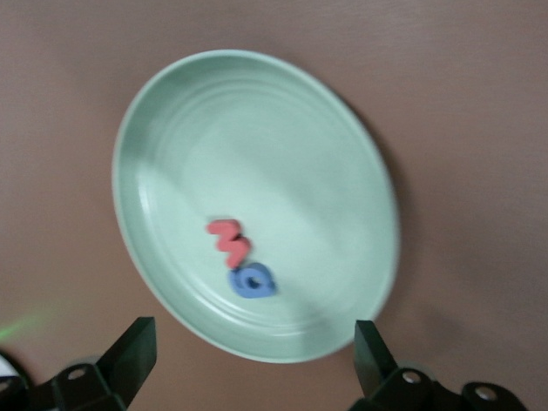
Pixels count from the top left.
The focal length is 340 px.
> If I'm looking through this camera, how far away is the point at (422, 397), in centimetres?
approx. 9 centimetres
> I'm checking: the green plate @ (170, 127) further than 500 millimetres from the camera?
no
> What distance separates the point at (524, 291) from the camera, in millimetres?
approx. 172 millimetres
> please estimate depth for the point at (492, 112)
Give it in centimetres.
approx. 16 centimetres
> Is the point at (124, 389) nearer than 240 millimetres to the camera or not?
yes
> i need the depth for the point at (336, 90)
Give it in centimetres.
approx. 18 centimetres
